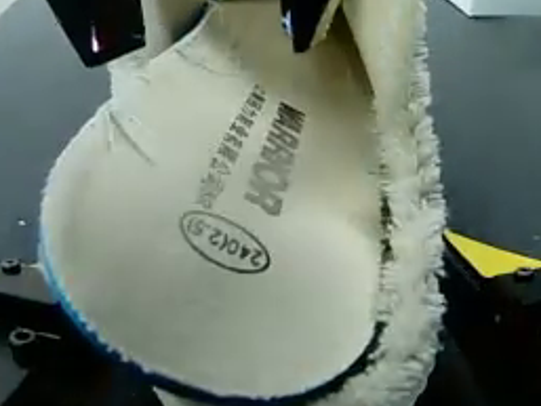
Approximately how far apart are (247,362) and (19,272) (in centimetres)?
4.8

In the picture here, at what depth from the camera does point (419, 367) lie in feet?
0.26

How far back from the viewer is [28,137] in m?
0.19

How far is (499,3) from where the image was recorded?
0.28 metres

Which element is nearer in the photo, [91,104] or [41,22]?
[91,104]

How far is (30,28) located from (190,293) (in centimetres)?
29.8

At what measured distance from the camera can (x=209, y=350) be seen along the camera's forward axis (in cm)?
7.3

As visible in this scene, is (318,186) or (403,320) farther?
(318,186)

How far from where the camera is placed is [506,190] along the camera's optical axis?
0.16 meters

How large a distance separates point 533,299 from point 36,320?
0.300ft

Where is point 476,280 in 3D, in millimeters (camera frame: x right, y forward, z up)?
(44, 88, -19)

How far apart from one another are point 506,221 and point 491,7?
22.2 centimetres

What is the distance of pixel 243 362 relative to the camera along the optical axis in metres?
0.07

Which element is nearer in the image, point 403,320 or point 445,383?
point 403,320

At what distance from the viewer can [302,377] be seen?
0.08 m

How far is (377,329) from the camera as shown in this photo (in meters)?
0.09

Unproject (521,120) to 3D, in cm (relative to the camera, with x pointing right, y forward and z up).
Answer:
(12.6, 19.5, 3.5)

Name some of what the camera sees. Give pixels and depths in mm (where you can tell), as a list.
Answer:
- shoe [398,131]: 102 mm
- insole [217,209]
